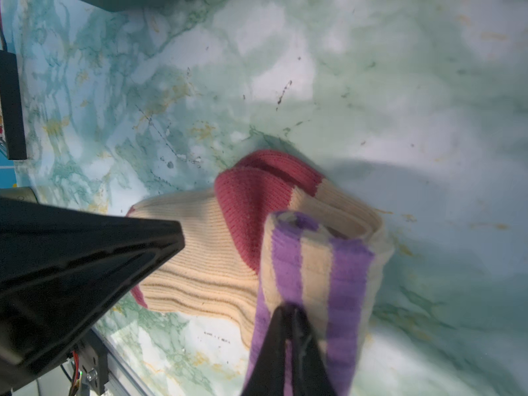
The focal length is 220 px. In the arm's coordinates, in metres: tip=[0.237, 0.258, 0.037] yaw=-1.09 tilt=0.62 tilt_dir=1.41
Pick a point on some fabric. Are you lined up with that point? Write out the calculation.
Fabric: at (302, 274)
Where the gripper would land, going straight down: (310, 288)
Error right in the picture ≈ 0.010 m, after correcting for the viewing angle (in raw pixels, the point is left of the landing spot)
Error up in the picture ≈ 0.023 m
Picture right, in the arm's axes = (cos(yaw), sin(yaw)) = (cos(-1.09), sin(-1.09)) = (0.462, -0.887)
Picture up, in the arm's axes = (-sin(yaw), cos(yaw)) = (0.887, 0.462)
Move = error right * picture right + error up * picture up = 0.010 * (0.462, -0.887) + 0.023 * (0.887, 0.462) = (0.025, 0.002) m
New position = tip + move = (0.237, 0.258) + (0.025, 0.002) = (0.262, 0.260) m
Distance to move = sqrt(0.025^2 + 0.002^2) = 0.025 m
Lined up (within 0.02 m)? 0.025 >= 0.02, so no
